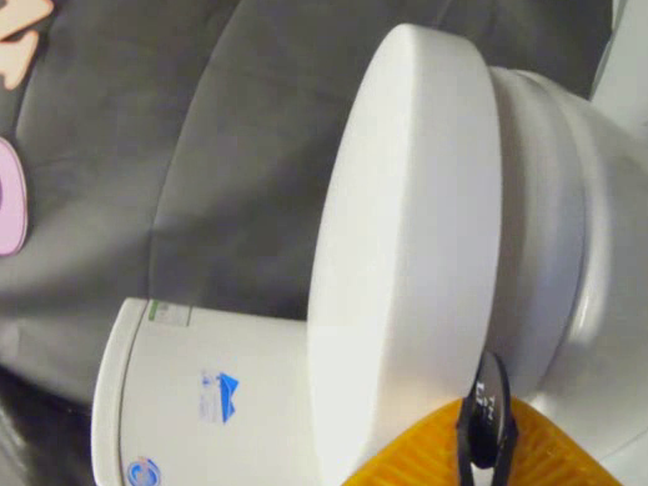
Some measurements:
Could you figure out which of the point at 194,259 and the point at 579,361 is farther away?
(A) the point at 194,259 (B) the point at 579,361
A
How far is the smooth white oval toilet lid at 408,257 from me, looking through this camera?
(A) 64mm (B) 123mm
B
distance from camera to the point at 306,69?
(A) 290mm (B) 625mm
B
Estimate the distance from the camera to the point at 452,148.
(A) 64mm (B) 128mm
B
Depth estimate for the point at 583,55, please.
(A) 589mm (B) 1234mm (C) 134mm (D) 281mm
A
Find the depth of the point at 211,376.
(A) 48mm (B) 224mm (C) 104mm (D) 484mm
D
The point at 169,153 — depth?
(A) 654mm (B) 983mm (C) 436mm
A
